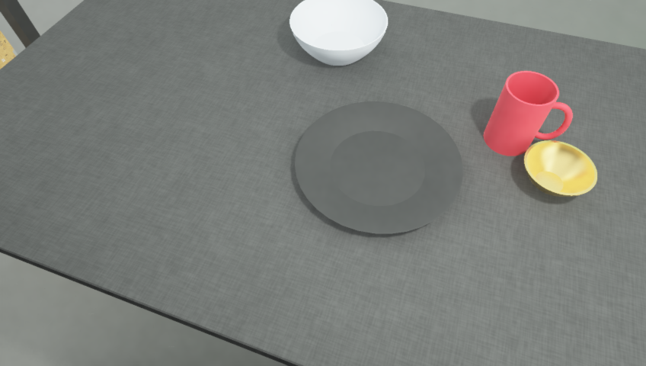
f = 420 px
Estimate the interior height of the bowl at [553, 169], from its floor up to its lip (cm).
4.0 centimetres.
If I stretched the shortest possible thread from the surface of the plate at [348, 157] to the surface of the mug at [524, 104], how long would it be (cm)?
6.2 centimetres.
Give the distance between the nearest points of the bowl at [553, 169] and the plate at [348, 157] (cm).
8.8 centimetres.
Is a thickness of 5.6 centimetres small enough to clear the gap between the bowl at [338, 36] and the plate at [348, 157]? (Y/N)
Y.
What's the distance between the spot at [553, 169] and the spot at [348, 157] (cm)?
32.8 centimetres.
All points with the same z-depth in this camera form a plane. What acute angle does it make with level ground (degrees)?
35°.
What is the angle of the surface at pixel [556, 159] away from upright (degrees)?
38°.
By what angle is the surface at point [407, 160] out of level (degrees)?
0°.
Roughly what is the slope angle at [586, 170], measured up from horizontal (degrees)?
61°.
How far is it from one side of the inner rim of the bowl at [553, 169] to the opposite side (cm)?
9.6 centimetres.
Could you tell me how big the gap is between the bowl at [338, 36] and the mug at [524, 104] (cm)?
24.4 centimetres.
